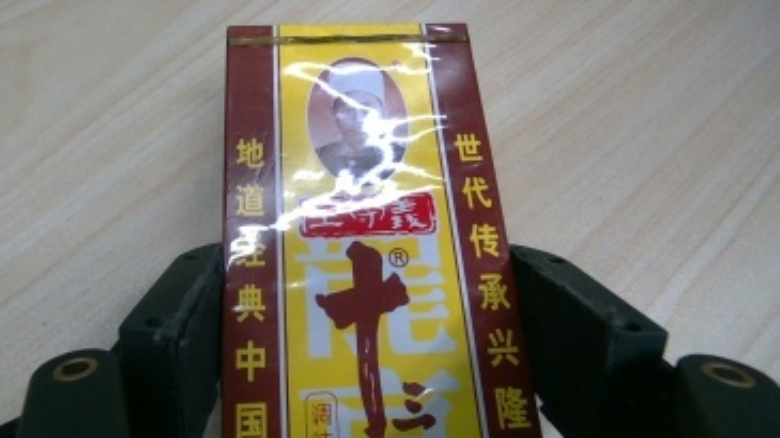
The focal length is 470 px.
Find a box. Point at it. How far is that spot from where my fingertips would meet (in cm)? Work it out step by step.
Where the fingertips would meet: pixel (366, 278), depth ≈ 11.4 cm
Box: pixel (381, 413), depth ≈ 7.6 cm
Forward = object depth − fingertip depth = 7.6 − 11.4 = -3.8 cm
Right of the fingertips ≈ -0.1 cm
Down from the fingertips ≈ 2.0 cm
Straight-line distance = √(forward² + right² + down²) = √((-3.8)² + (-0.1)² + 2.0²) = 4.3 cm
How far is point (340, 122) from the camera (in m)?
0.091
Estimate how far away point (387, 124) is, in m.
0.091
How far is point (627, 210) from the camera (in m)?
0.127
